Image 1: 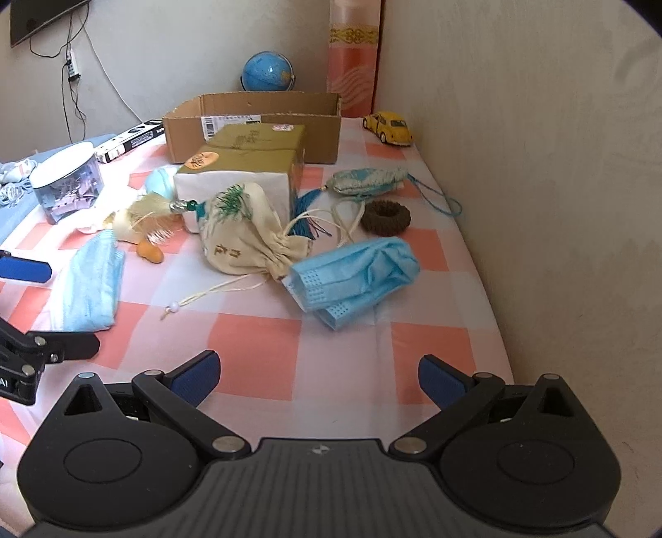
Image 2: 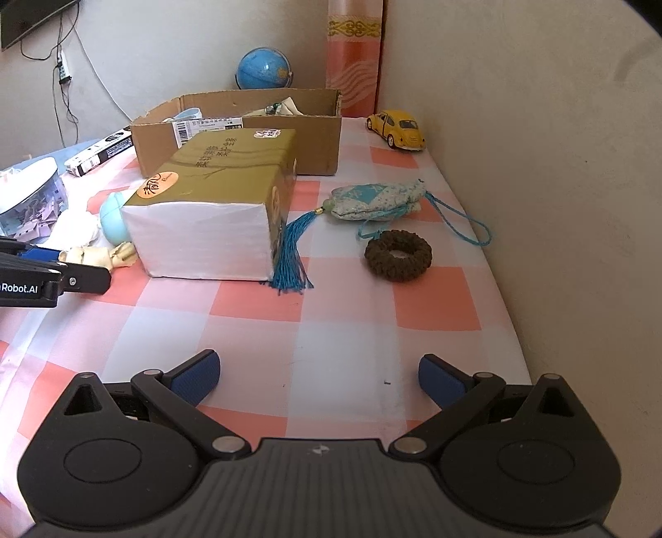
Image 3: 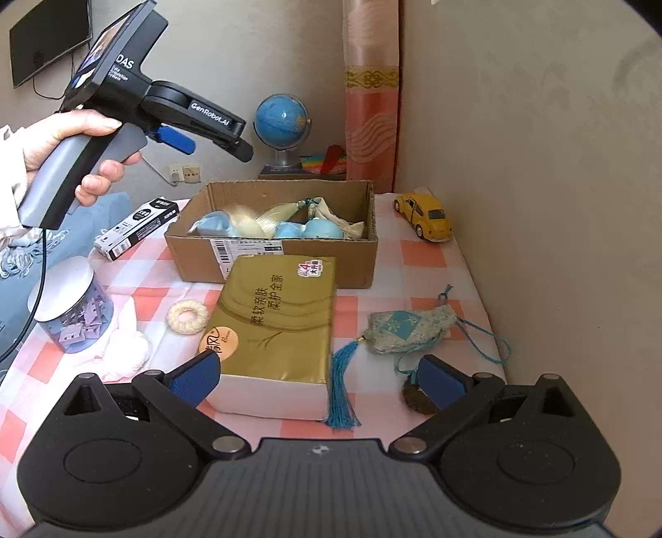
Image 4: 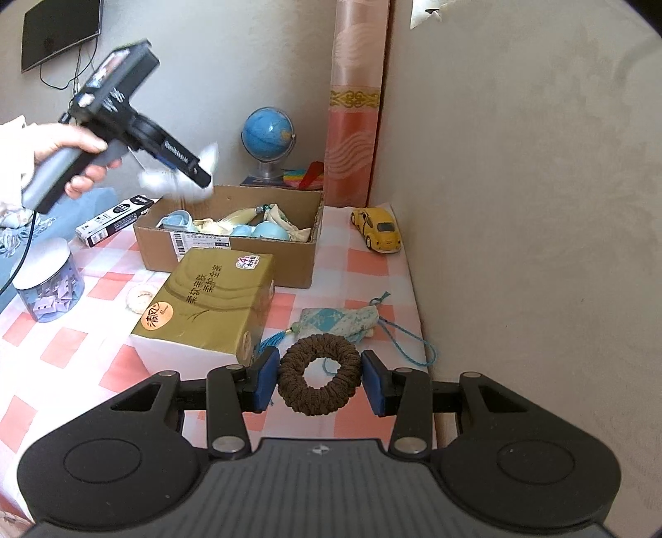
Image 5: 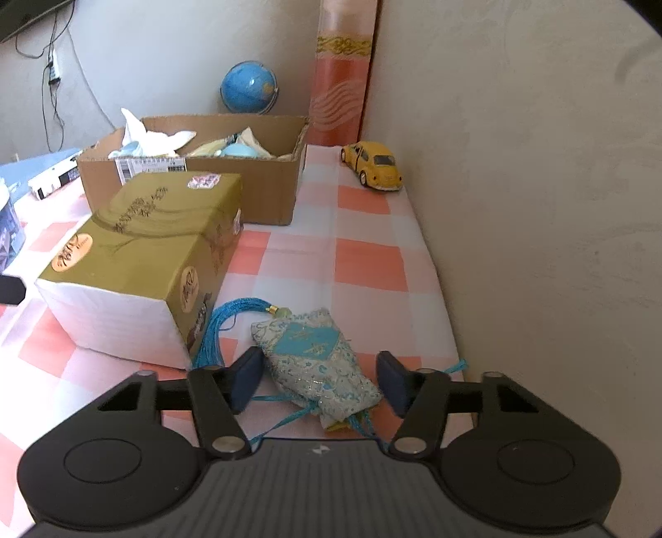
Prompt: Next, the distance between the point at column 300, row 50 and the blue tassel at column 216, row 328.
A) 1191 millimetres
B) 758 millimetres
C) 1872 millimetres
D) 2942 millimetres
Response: A

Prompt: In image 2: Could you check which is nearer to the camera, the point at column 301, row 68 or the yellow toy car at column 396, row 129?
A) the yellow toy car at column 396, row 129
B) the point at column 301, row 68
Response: A

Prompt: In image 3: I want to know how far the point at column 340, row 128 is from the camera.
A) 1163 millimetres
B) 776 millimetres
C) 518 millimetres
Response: A

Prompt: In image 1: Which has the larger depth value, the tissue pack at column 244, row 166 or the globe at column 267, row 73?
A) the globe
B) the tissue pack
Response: A

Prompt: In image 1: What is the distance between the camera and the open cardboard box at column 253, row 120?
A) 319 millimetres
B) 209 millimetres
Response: A

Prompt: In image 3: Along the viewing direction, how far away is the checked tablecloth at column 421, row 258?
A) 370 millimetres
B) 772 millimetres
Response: A

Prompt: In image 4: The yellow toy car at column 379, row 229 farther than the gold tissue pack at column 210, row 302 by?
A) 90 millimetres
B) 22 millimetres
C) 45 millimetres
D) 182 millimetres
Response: D

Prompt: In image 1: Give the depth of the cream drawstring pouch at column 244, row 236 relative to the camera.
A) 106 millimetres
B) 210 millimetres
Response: B

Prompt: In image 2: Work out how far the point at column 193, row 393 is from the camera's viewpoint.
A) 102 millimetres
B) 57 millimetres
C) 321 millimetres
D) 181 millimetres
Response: A

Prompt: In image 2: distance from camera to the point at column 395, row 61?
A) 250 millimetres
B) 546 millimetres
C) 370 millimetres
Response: B

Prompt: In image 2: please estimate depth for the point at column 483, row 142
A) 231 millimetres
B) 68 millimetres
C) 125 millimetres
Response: A

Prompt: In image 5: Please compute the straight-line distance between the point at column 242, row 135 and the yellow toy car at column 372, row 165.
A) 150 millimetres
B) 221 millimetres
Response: A

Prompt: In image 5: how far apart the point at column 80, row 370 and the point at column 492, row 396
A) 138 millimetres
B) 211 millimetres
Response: B

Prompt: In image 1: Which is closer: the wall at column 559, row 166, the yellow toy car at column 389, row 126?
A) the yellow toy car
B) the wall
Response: B

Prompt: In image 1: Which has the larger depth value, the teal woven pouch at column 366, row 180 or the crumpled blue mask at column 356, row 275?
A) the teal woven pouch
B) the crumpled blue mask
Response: A

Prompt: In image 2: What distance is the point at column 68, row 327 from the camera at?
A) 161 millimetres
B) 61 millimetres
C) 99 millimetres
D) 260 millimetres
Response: A

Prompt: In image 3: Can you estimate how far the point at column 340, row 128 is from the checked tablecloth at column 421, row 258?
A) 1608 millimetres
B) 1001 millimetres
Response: B

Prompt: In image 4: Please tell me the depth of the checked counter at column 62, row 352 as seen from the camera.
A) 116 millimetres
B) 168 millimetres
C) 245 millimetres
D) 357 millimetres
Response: C

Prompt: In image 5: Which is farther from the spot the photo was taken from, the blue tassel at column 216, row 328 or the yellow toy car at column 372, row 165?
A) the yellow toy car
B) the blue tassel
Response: A

